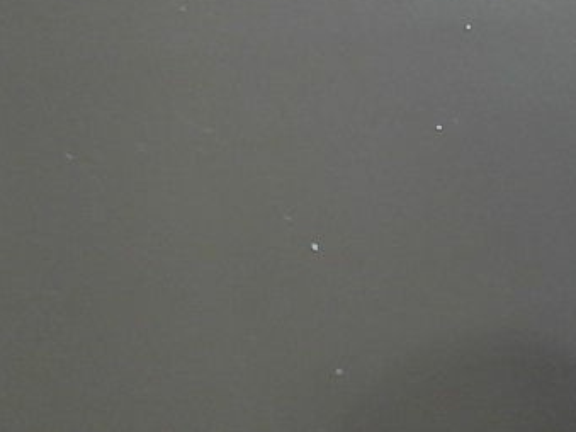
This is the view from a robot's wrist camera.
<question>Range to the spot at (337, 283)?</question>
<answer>About 391 millimetres.</answer>
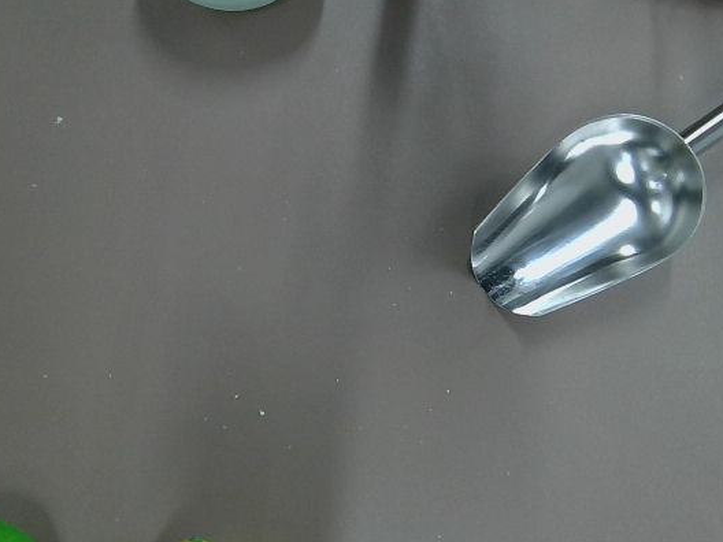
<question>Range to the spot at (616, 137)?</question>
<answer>About 390 millimetres.</answer>
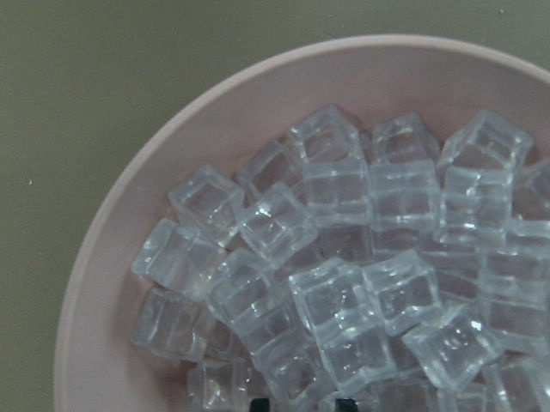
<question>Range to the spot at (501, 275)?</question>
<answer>About 144 millimetres.</answer>
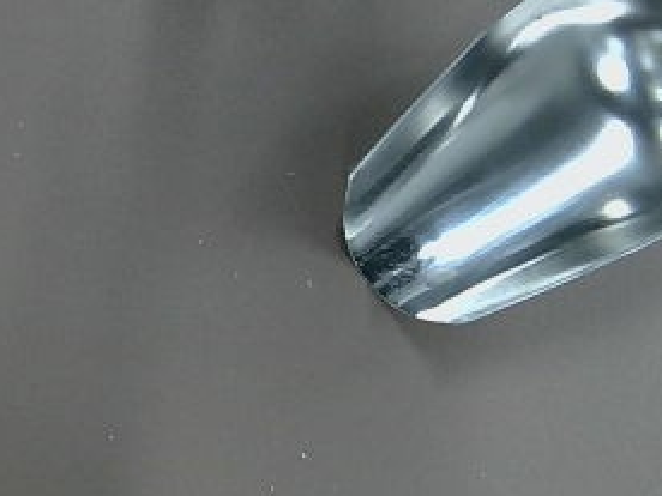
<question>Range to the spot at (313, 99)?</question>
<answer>About 431 millimetres.</answer>
